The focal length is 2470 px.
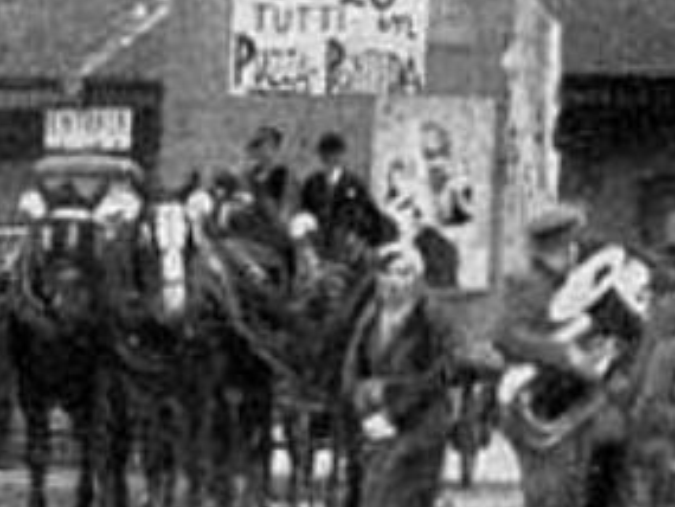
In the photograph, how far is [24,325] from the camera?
619 inches

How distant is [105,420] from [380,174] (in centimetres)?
1079

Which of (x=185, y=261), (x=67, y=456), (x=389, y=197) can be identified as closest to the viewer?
(x=185, y=261)

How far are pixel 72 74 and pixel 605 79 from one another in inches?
297

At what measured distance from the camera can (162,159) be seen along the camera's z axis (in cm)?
3022

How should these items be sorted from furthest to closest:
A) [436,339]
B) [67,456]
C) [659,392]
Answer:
[67,456] > [436,339] > [659,392]

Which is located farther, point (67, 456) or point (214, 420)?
point (67, 456)

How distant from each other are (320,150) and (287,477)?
3.07m

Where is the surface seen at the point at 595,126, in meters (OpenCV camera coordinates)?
(3.61, -1.77, 34.41)

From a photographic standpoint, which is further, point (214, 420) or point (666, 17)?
point (666, 17)

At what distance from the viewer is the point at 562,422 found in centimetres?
1117

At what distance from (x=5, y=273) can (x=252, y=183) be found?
176 centimetres

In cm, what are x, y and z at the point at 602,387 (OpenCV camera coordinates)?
(120, 61, 1119)

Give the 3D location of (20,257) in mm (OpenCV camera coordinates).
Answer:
(-2014, 22, 15695)

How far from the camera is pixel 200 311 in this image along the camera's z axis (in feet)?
51.3

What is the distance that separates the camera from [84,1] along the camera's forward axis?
38.6 m

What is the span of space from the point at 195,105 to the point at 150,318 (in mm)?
15059

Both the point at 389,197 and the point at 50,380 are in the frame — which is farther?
the point at 389,197

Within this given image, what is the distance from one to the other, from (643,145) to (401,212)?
10.8 meters

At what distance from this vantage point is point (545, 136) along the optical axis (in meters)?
29.1

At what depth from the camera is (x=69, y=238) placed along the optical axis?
50.8 ft

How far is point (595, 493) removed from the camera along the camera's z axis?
38.3ft

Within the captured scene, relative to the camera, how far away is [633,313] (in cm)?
1137
